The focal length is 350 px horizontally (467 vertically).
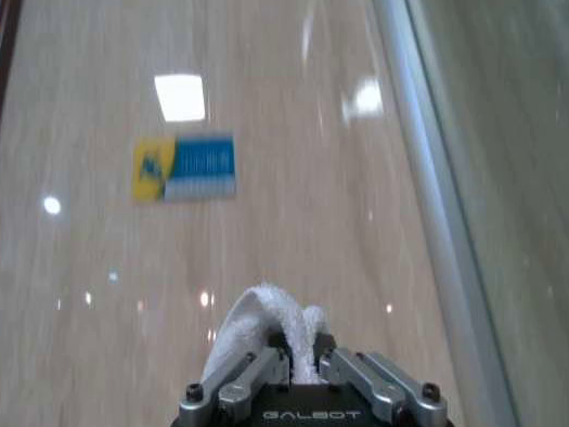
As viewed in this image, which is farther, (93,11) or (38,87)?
(93,11)

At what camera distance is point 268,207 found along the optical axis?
0.391 meters

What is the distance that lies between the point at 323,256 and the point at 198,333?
0.464ft

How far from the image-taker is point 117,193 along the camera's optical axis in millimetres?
383

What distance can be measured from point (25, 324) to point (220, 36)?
332 millimetres

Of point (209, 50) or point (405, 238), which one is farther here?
point (209, 50)

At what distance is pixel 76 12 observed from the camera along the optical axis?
1.514 ft

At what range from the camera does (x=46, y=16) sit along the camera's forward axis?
45.5 centimetres

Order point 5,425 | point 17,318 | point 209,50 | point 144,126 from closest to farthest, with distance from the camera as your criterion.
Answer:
1. point 5,425
2. point 17,318
3. point 144,126
4. point 209,50

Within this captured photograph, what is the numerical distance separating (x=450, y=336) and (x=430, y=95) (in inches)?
8.47

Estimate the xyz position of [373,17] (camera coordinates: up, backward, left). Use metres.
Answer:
(0.204, -0.498, -0.124)

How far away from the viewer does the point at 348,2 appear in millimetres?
505

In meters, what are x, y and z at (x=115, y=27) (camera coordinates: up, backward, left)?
(0.180, -0.457, 0.219)

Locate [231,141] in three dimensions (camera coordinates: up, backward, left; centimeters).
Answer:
(6.3, -41.4, 6.2)

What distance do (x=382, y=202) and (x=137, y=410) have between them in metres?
0.299

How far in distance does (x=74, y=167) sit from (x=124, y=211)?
0.240 feet

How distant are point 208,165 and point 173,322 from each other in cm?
13.7

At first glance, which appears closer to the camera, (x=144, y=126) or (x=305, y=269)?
(x=305, y=269)

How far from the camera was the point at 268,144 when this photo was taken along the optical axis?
0.418 m

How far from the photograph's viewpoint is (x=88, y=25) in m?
0.456

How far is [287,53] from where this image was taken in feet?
1.529

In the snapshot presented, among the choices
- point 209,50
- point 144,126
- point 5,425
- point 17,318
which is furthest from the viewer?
point 209,50

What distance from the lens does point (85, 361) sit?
12.77 inches
